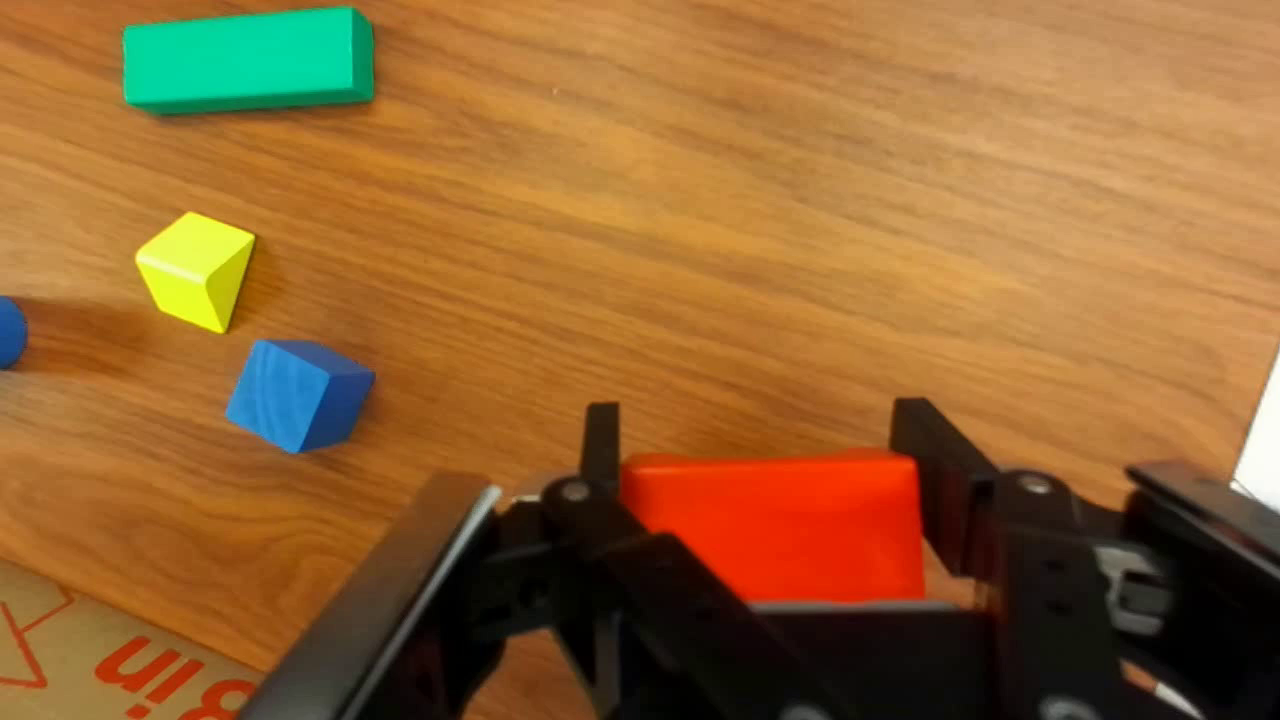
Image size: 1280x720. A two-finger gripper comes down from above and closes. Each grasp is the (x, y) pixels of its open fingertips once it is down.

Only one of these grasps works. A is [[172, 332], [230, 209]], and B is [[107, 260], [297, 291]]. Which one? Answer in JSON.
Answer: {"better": "B", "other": "slips"}

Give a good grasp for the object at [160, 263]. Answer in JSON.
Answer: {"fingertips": [[122, 240], [283, 302]]}

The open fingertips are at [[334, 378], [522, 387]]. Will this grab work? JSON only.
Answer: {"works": false, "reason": "finger_hits_object"}

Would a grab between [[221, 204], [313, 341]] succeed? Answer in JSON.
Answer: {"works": false, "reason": "finger_hits_object"}

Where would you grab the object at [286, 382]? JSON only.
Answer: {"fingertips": [[271, 323], [370, 459]]}

